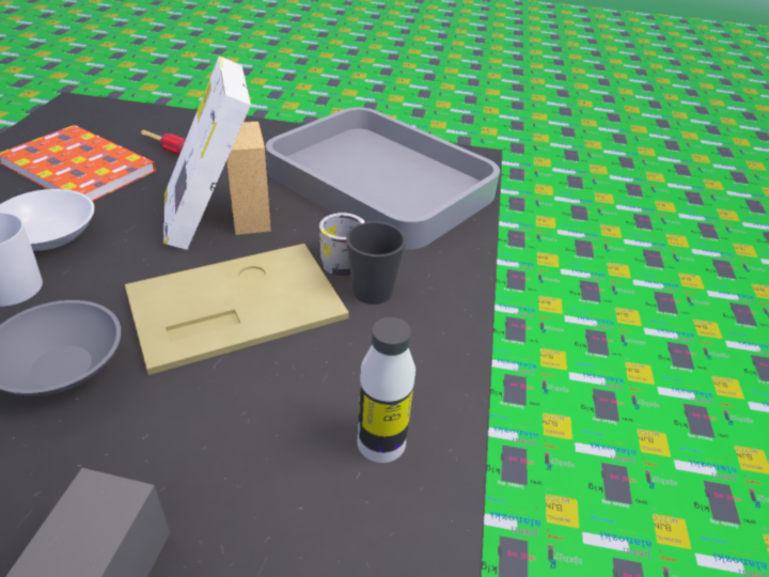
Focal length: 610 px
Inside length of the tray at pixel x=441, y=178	28.5 cm
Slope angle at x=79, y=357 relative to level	0°
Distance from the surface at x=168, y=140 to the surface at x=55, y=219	22.1 cm
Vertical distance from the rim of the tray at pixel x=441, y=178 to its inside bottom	3.4 cm
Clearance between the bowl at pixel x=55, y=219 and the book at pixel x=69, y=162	1.7 cm
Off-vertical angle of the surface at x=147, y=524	0°
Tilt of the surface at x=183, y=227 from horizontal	90°
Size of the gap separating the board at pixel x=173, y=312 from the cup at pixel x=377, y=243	2.1 cm
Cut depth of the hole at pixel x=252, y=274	0.4 cm
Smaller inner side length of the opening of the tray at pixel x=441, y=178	20.8 cm
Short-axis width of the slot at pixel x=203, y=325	2.4 cm
